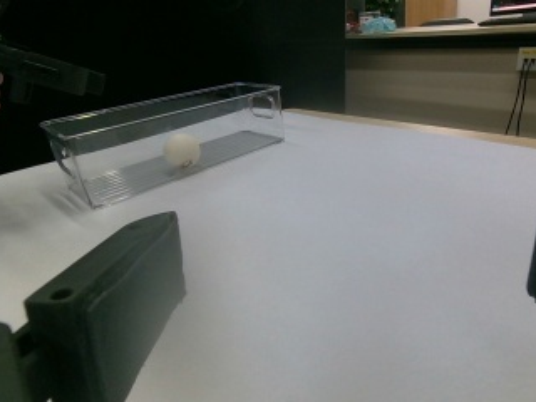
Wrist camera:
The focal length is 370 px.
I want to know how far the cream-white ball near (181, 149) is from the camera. ~0.394 meters
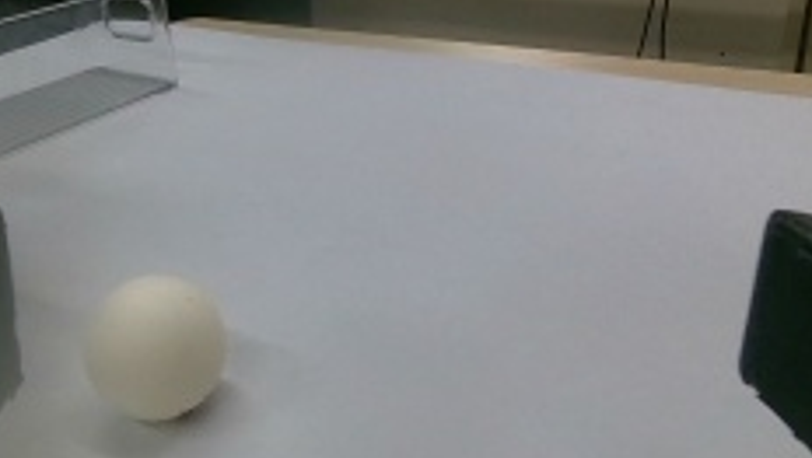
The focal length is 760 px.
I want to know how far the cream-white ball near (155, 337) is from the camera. ~0.199 meters
